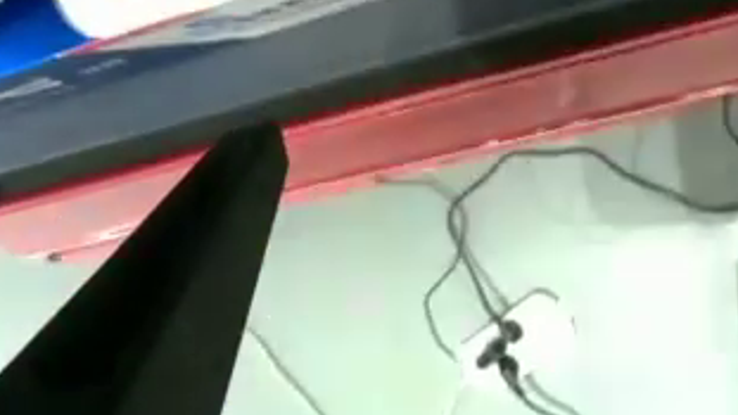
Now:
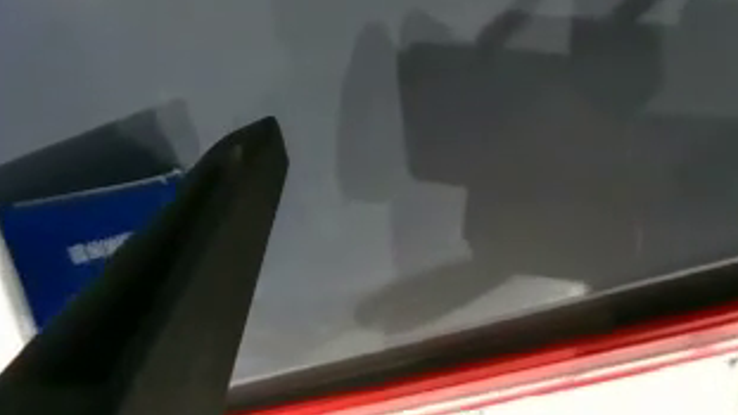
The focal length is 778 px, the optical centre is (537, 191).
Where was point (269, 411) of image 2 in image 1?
[460, 72]
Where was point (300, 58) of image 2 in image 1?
out of view
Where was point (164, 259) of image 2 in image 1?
on the gripper
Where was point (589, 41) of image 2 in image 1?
out of view
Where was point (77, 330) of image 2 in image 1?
on the gripper
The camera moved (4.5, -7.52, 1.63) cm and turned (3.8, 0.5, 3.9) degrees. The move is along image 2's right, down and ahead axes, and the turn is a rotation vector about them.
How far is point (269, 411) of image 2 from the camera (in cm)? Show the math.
Same point in image 1: (460, 72)
Lens distortion: small
Corrected for the turn = (460, 72) rotated by (-3.8, -0.5, -3.9) degrees = (448, 130)
Disparity in y = 130 - 411 = -281 px
Pixels from centre = 130 - 191 = -61 px
Depth = (focal length * move down - pixels from centre * move ahead) / disparity = (778 * (-7.52) - (-61) * 1.63) / (-281) = (-5850.56 - (-99.43)) / (-281) = -5751.13 / (-281) = 20.5 cm
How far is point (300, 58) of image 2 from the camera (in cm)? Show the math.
Same point in image 1: out of view, so can't triangulate
Estimated depth: about 19.1 cm
